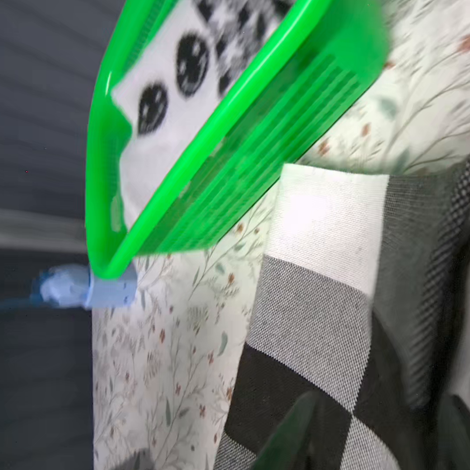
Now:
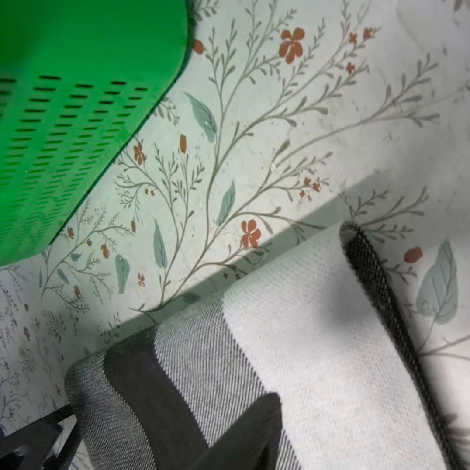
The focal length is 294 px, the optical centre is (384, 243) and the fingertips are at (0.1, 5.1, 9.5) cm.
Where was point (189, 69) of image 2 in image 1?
[380, 80]
